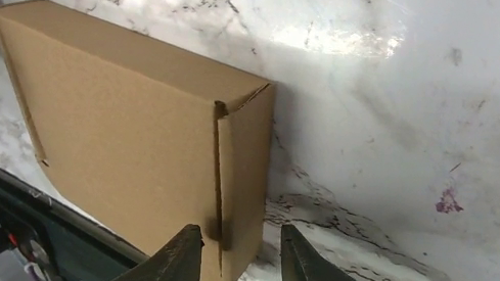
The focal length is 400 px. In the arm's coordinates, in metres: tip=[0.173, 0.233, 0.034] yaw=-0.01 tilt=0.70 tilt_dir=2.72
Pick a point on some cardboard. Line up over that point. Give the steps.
Cardboard: pixel (149, 132)
Going straight down, the gripper lands at: (240, 233)
Offset right in the image ~ -0.034 m
Offset up in the image ~ 0.034 m
Image right, in the arm's axes = (cos(yaw), sin(yaw)) = (cos(-0.01), sin(-0.01)) = (1.000, -0.010)
Image up, in the arm's axes = (-sin(yaw), cos(yaw)) = (0.010, 1.000)
Move = offset right * image right + offset up * image up = -0.034 * (1.000, -0.010) + 0.034 * (0.010, 1.000) = (-0.034, 0.034) m
New position = tip + move = (0.173, 0.233) + (-0.034, 0.034) = (0.139, 0.267) m
Length of the move = sqrt((-0.034)**2 + 0.034**2) = 0.048 m
Lined up before the move (within 0.02 m)? 0.048 >= 0.02, so no
